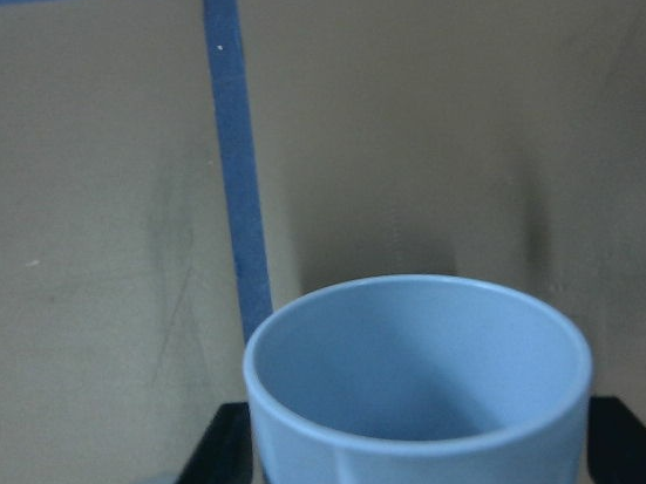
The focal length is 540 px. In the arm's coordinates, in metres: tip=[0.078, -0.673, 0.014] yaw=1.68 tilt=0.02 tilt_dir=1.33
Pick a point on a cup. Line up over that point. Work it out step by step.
Cup: pixel (394, 383)
Going straight down, the gripper lands at: (414, 402)
Gap right in the image ≈ -0.006 m
Gap up in the image ≈ 0.006 m
Image right, in the arm's axes = (cos(yaw), sin(yaw)) = (cos(1.68), sin(1.68)) = (-0.109, 0.994)
Image up, in the arm's axes = (-sin(yaw), cos(yaw)) = (-0.994, -0.109)
Move = gap right × image right + gap up × image up = -0.006 × (-0.109, 0.994) + 0.006 × (-0.994, -0.109) = (-0.005, -0.007) m
New position = tip + move = (0.078, -0.673) + (-0.005, -0.007) = (0.073, -0.680) m
Distance to move = √((-0.005)² + (-0.007)²) = 0.009 m
Lined up to begin with (within 0.02 m)? 0.009 < 0.02, so yes
